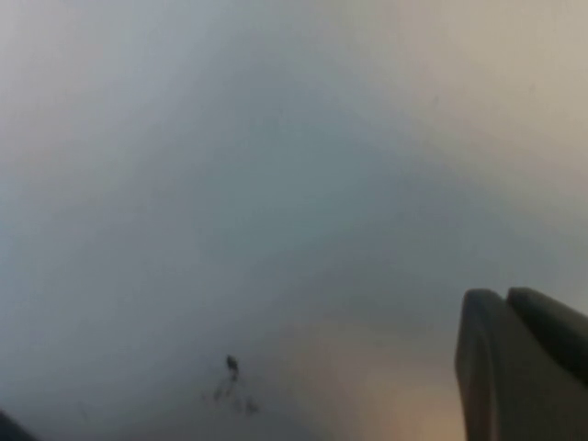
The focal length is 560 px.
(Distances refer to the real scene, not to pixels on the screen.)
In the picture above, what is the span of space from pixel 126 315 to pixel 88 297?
0.01 metres

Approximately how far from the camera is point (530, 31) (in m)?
0.16

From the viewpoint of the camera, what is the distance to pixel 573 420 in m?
0.06

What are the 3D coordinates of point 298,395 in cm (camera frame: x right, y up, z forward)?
(0.2, -4.7, 16.2)

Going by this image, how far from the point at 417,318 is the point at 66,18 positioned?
153 mm

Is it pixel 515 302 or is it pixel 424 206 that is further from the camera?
pixel 424 206

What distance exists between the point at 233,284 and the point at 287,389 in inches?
1.37

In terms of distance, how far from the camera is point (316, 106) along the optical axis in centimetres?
16.9

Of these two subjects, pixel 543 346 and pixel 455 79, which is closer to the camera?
pixel 543 346

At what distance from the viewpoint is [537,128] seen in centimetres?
15.3

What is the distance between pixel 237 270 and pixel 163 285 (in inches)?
0.99

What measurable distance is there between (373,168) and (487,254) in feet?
0.13

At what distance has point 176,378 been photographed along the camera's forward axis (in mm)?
172

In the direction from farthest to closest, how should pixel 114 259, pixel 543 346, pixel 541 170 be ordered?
pixel 114 259
pixel 541 170
pixel 543 346

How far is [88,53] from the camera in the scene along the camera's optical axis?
0.19 metres

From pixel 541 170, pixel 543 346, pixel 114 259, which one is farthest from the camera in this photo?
pixel 114 259

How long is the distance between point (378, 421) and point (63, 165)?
0.424 ft

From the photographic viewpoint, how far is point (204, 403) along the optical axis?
0.17m

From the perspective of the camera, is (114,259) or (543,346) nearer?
(543,346)

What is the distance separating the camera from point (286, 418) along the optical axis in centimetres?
16.2

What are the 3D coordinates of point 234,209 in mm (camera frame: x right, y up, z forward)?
(-18, 7, 172)

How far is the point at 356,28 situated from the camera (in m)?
0.17

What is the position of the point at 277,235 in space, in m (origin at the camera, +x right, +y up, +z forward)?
(-0.005, -0.001, 0.168)
